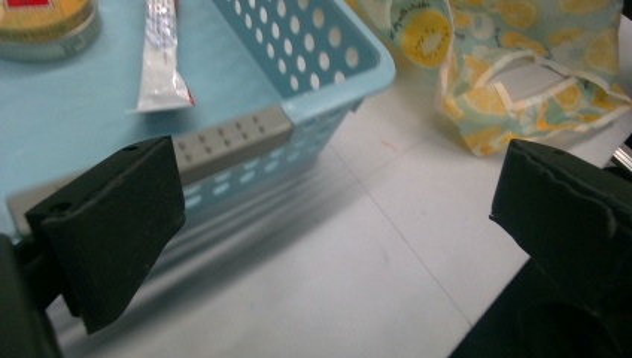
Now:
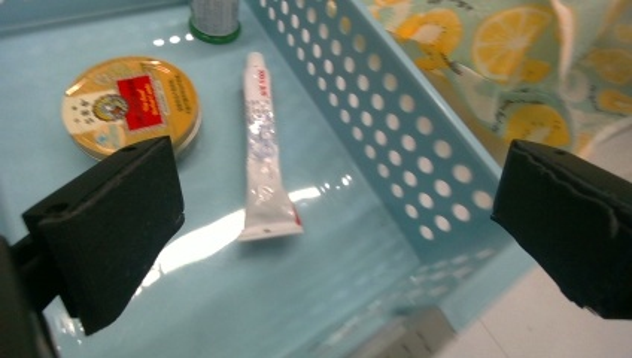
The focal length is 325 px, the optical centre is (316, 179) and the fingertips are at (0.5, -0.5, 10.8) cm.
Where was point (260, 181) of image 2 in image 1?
[156, 69]
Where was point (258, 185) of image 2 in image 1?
[154, 74]
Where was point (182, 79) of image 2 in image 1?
out of view
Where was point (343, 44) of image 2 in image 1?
out of view
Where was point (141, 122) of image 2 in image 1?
[23, 1]
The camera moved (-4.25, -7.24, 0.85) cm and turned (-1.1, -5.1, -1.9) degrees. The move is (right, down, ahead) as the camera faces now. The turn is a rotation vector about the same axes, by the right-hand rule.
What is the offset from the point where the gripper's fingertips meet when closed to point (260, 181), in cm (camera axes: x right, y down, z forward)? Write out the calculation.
In image 1: (156, 69)
Lens distortion: small
With the camera's turn undone = (156, 69) rotated by (1.1, 5.1, 1.9) degrees = (193, 62)
Shift in y = 62 − 181 = -119 px
Pixels from centre = 62 − 179 = -117 px
Depth = (focal length × move down − pixels from centre × move ahead) ÷ shift = (325 × (-7.24) − (-117) × 0.85) ÷ (-119) = (-2353 − (-99.45)) ÷ (-119) = -2253.55 ÷ (-119) = 18.9 cm
Right of the camera = (x − centre x) × depth ÷ focal length = (260 − 316) × 18.9 ÷ 325 = -3.3 cm
Down from the camera = (y − centre y) × depth ÷ focal length = (181 − 179) × 18.9 ÷ 325 = 0.1 cm
From the fingertips = (right, down, depth) − fingertips = (-3.3, 0.1, 18.9) − (0.5, -0.5, 10.8) = (-3.8, 0.6, 8.1) cm
Between the fingers? no
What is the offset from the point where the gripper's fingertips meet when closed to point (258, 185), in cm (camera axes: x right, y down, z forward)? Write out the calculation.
In image 1: (154, 74)
Lens distortion: small
With the camera's turn undone = (154, 74) rotated by (1.1, 5.1, 1.9) degrees = (191, 67)
Shift in y = 67 − 185 = -118 px
Pixels from centre = 67 − 179 = -112 px
Depth = (focal length × move down − pixels from centre × move ahead) ÷ shift = (325 × (-7.24) − (-112) × 0.85) ÷ (-118) = (-2353 − (-95.2)) ÷ (-118) = -2257.8 ÷ (-118) = 19.1 cm
Right of the camera = (x − centre x) × depth ÷ focal length = (258 − 316) × 19.1 ÷ 325 = -3.4 cm
Down from the camera = (y − centre y) × depth ÷ focal length = (185 − 179) × 19.1 ÷ 325 = 0.4 cm
From the fingertips = (right, down, depth) − fingertips = (-3.4, 0.4, 19.1) − (0.5, -0.5, 10.8) = (-3.9, 0.9, 8.3) cm
Between the fingers? no
